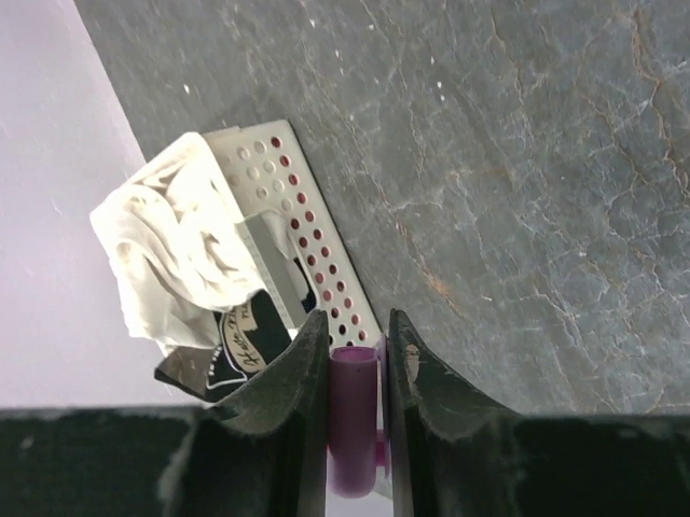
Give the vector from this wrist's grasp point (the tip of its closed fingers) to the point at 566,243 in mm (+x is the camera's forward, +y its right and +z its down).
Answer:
(99, 115, -27)

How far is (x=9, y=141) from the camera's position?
0.490 m

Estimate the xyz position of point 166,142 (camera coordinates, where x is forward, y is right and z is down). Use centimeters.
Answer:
(49.8, -18.7, -12.2)

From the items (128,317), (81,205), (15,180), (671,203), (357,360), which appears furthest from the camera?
(81,205)

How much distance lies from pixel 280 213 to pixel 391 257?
0.087m

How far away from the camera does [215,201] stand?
12.04 inches

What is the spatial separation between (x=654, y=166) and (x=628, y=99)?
3.3cm

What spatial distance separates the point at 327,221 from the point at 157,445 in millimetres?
331

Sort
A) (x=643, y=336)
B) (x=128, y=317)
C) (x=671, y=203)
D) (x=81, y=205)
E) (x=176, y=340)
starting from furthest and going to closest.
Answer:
1. (x=81, y=205)
2. (x=128, y=317)
3. (x=176, y=340)
4. (x=643, y=336)
5. (x=671, y=203)

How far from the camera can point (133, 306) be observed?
37.0cm

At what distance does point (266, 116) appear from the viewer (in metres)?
0.372

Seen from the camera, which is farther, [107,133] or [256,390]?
[107,133]

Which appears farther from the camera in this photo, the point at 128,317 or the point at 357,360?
the point at 128,317

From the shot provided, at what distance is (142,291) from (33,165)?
0.895 feet

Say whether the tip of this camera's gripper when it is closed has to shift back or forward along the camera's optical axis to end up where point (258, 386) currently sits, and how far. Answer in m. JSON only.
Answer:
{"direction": "back", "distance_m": 0.062}

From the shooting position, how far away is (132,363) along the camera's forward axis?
0.567m

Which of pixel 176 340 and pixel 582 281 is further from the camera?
pixel 176 340

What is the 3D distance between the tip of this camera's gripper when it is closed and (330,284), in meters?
0.206

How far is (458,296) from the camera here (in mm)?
317

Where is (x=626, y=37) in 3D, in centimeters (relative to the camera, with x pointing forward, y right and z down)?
(19.0, 12.0, -9.4)

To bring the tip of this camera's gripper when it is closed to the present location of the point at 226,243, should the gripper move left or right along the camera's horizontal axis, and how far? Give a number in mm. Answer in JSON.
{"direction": "left", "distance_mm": 84}

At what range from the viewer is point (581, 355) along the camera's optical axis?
27.1 cm

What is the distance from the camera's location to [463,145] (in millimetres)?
265

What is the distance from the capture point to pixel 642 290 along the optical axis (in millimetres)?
230

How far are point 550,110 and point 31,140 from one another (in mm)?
516

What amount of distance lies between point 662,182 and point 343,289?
0.734 ft

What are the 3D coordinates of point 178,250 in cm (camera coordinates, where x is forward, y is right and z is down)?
(35.8, -12.5, -0.6)
